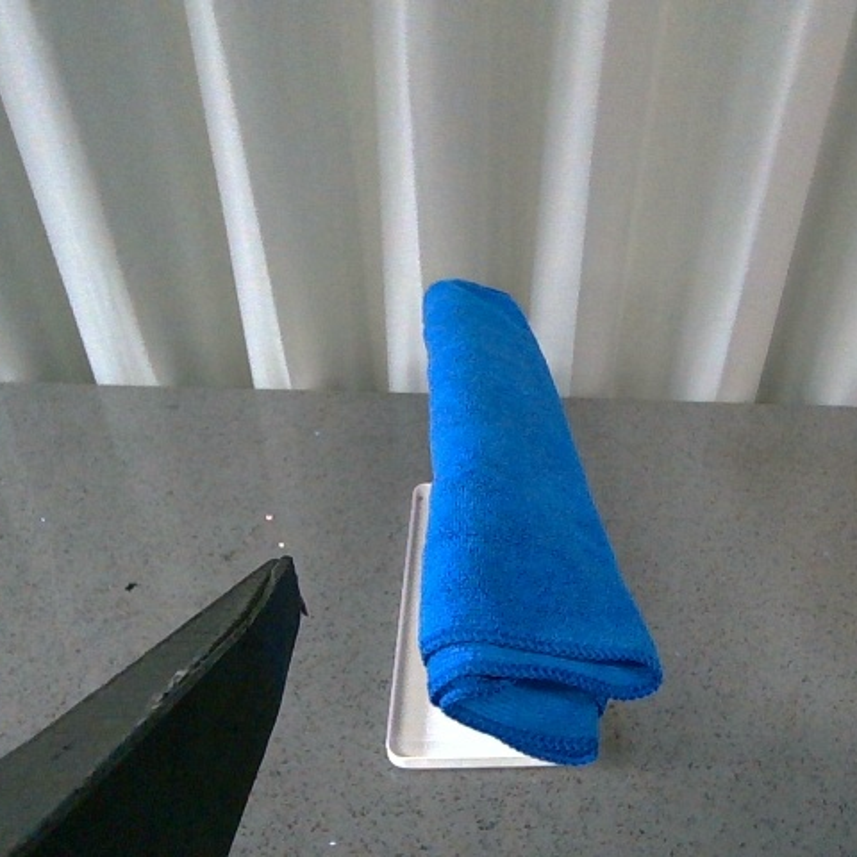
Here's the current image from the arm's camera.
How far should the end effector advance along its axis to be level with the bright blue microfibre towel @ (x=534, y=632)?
0.126 m
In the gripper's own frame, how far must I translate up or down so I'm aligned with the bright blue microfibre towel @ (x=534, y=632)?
down: 0.135 m
